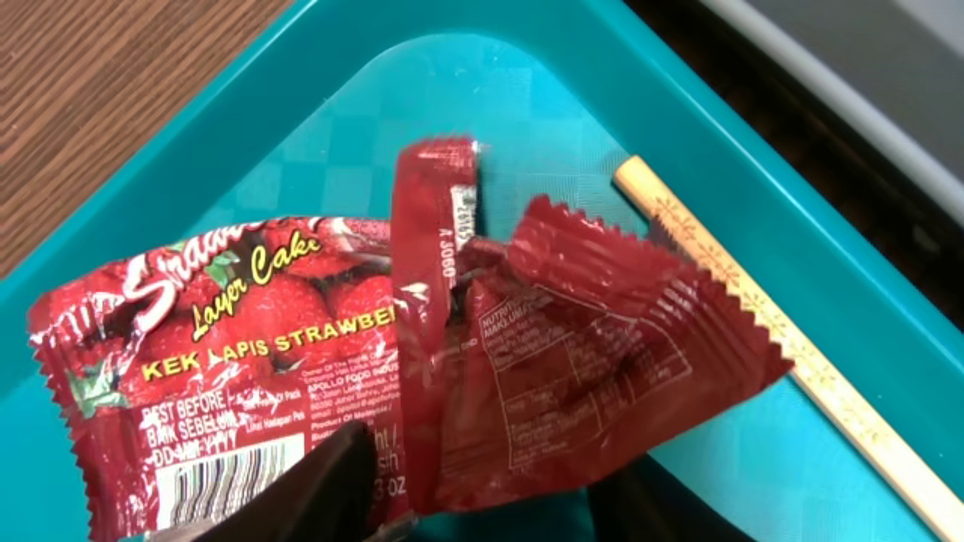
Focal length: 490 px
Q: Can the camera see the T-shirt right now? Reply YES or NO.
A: NO.
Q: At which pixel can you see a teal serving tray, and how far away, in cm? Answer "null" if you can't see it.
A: (631, 136), 10.7 centimetres
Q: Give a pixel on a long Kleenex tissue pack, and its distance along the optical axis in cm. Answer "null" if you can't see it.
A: null
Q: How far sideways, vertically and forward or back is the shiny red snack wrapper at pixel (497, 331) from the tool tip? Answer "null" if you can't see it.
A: Right 0.3 centimetres / up 2.7 centimetres / back 0.0 centimetres.
